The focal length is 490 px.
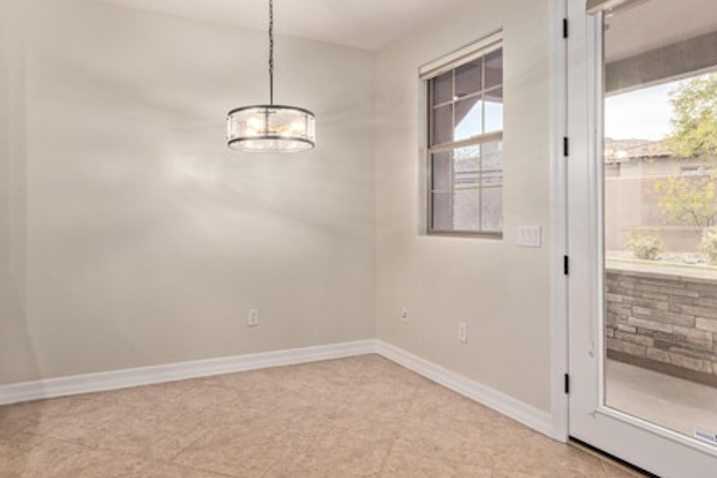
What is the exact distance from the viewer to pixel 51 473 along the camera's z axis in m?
2.35

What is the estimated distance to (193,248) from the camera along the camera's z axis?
12.5 feet

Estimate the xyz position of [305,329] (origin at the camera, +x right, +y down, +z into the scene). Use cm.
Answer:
(-48, 80, 434)

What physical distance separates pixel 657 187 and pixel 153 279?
3289 mm

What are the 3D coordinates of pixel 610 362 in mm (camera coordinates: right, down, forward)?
(1284, 628, 2636)

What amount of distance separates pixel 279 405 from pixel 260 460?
2.48 feet

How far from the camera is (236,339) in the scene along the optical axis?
158 inches

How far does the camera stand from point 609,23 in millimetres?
2590

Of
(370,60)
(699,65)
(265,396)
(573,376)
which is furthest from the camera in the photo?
(370,60)

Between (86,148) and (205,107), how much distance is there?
941mm

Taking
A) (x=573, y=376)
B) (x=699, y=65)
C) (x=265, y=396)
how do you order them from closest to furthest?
(x=699, y=65) < (x=573, y=376) < (x=265, y=396)

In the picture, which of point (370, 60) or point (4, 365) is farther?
point (370, 60)

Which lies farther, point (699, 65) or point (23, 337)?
point (23, 337)

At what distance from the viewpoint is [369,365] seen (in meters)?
4.26

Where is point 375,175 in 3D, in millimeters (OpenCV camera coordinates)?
(148, -605, 4631)

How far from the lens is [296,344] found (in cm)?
429

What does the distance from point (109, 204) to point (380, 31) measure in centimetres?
263

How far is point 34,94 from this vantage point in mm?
3221

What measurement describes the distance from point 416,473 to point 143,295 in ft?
7.72

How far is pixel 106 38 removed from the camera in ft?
11.2

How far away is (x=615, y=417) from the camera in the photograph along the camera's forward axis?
2604 millimetres

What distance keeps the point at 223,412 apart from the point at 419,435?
4.12 ft

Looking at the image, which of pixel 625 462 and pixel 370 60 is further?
pixel 370 60
